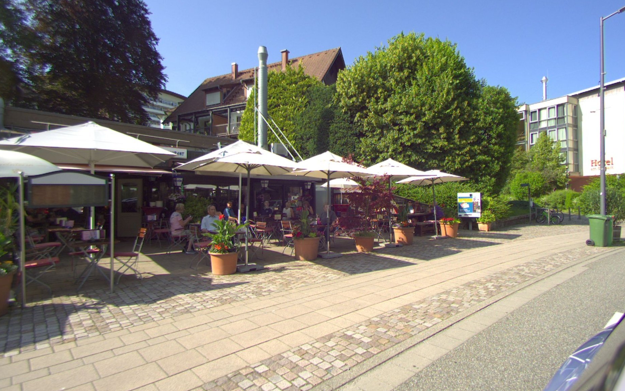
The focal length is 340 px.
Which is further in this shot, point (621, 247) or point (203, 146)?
point (203, 146)

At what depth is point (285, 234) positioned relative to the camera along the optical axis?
875 cm

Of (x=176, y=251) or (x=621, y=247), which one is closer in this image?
(x=176, y=251)

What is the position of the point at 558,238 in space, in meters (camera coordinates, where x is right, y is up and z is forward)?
(8.53, -1.41, 11.67)

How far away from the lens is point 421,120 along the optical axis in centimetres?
1679

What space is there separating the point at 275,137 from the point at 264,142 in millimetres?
2999

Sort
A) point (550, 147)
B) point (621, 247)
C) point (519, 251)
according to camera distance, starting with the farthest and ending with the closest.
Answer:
point (550, 147) > point (621, 247) > point (519, 251)

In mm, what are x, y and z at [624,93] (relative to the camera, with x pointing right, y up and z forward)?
(35754, 11194, 38336)

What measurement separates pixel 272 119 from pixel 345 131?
13.6 feet

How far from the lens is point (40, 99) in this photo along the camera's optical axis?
29.6m

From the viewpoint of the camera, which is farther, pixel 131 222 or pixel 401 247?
pixel 131 222

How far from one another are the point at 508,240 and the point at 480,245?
2114mm

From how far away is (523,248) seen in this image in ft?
30.6

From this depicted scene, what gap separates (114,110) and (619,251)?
36.3 m

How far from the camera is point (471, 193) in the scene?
14572 millimetres

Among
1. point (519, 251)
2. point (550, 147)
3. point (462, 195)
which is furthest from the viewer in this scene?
point (550, 147)

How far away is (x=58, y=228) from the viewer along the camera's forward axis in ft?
28.8

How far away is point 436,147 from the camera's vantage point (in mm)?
17413

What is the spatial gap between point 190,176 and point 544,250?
36.2 feet

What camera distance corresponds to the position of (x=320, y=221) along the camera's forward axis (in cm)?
901

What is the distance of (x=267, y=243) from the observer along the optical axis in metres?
10.6

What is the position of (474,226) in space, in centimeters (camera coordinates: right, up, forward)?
(713, -132, 1484)

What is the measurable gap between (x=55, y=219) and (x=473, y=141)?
56.6 ft
